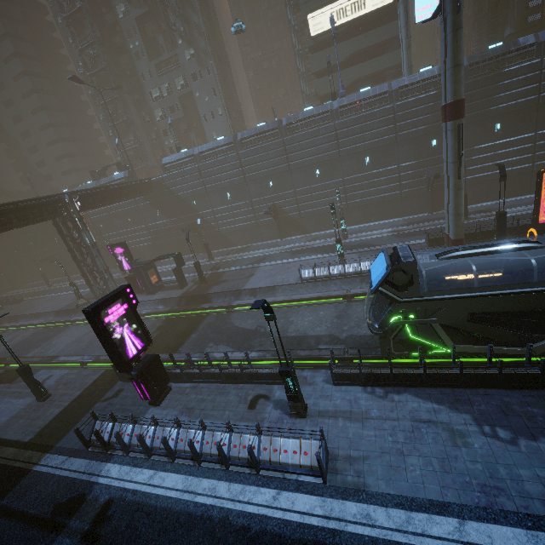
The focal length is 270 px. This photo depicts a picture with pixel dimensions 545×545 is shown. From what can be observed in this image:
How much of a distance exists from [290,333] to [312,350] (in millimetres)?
3419

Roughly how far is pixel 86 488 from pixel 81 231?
25.9 meters

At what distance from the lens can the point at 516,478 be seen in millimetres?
7543

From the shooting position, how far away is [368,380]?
11477 millimetres

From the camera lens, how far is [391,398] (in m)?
10.8

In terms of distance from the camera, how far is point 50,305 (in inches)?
1432

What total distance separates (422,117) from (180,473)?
34.6m

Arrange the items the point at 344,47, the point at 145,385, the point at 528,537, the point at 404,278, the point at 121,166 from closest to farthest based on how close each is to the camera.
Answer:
the point at 528,537 → the point at 404,278 → the point at 145,385 → the point at 344,47 → the point at 121,166

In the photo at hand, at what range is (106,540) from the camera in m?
8.73

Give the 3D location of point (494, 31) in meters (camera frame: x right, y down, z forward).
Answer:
(26.51, -28.75, 32.56)

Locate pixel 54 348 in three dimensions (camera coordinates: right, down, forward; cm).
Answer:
(-2071, 725, 2594)

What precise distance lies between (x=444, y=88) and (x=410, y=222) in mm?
14302

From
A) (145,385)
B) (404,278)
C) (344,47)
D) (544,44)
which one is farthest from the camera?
(344,47)

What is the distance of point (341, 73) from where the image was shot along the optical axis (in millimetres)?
37312

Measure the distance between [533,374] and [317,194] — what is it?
27732 millimetres

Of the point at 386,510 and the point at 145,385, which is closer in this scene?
the point at 386,510

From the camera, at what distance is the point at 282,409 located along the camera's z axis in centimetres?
1163

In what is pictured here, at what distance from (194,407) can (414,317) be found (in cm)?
1075

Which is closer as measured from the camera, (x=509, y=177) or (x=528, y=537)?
(x=528, y=537)

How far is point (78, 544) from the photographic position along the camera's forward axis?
8.82m

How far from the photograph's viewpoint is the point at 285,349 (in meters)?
17.0

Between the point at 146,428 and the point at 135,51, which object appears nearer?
the point at 146,428

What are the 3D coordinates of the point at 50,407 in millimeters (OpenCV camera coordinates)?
(-12923, 7863, 15875)
